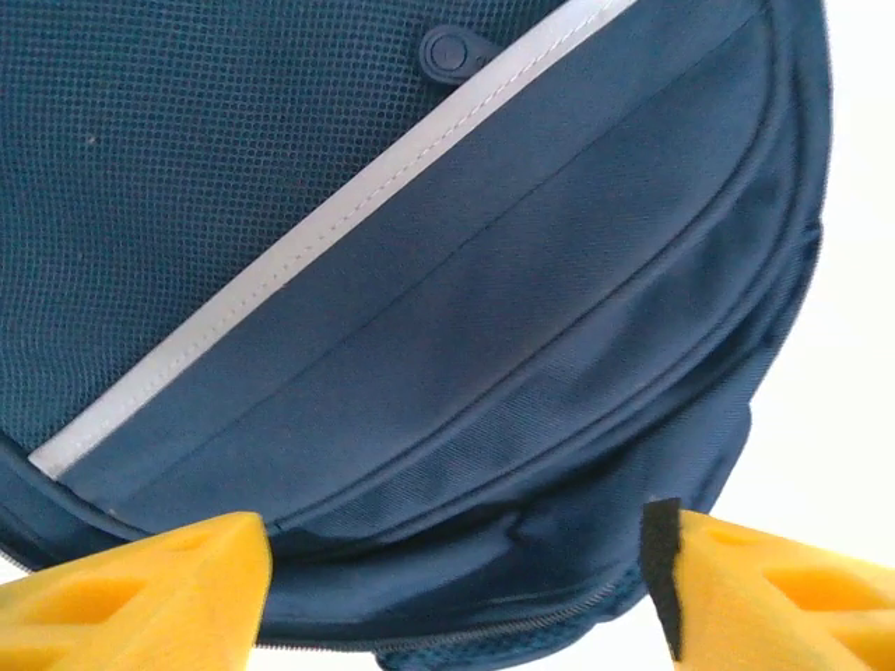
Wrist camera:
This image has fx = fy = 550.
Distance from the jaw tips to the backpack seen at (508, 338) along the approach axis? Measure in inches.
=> Roughly 2.4 inches ahead of the tips.
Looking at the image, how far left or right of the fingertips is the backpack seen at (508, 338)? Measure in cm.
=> Just about 1.3 centimetres to the right.
